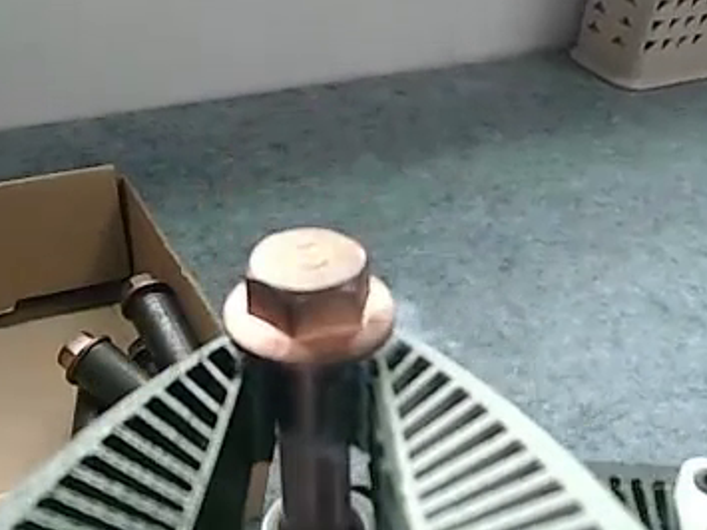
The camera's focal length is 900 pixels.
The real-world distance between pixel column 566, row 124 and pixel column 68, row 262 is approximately 13.6 inches.
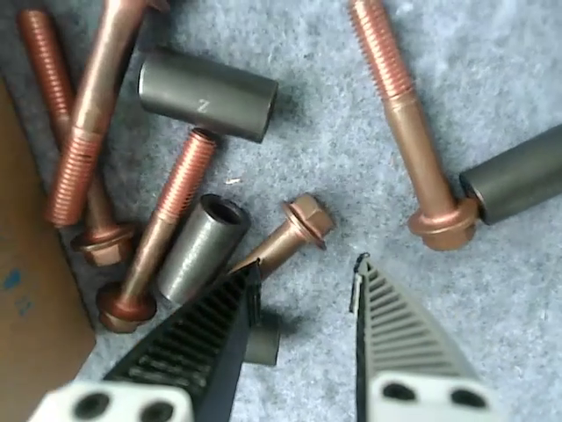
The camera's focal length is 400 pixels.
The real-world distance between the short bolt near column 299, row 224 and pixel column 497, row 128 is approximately 2.6 inches.
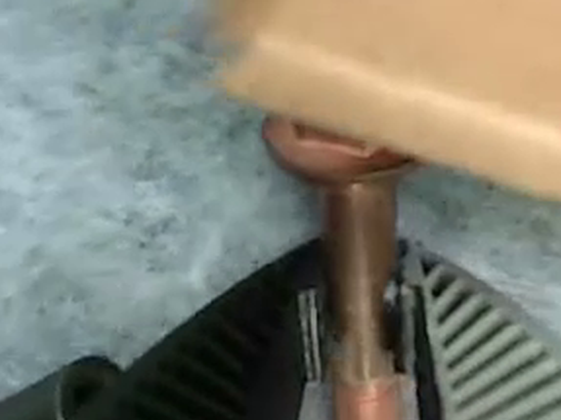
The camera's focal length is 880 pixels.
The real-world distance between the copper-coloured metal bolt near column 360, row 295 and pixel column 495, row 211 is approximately 0.8 inches.
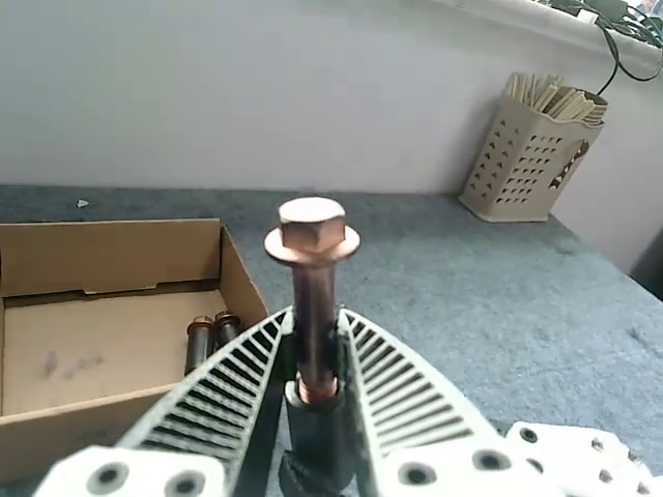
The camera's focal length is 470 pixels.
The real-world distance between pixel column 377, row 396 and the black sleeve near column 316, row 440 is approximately 1.8 inches.
